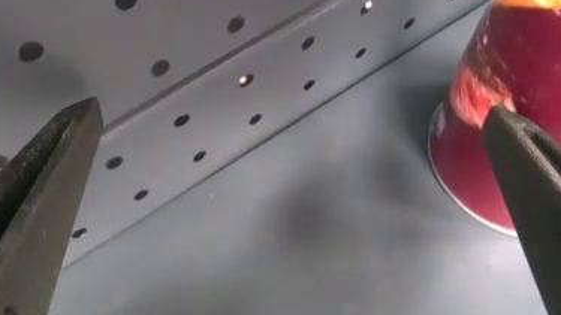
Tell me the distance from the viewpoint to the point at (15,278). (Unit: cm) Roughly is fine. Answer in JSON.
Answer: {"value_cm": 8}
Distance of the point at (284,97) from the lens? (Unit: cm) Roughly is fine. Answer in JSON.
Answer: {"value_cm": 18}
Camera-to-point at (479,251) range? (Unit: cm) Roughly is fine. Answer in JSON.
Answer: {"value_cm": 16}
Judge whether the point at (543,250) lies more than 22 cm away from the camera. Answer in JSON.
Answer: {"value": false}
What depth does the camera see the point at (156,15) at? (Unit: cm) Roughly is fine. Answer in JSON.
Answer: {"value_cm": 12}
distance camera the point at (83,50)
(Unit: cm) Roughly is fine. Answer in JSON.
Answer: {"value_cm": 11}
How far off is the point at (21,188) from whoever took this picture? (Unit: cm) Roughly is fine. Answer in JSON.
Answer: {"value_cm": 9}
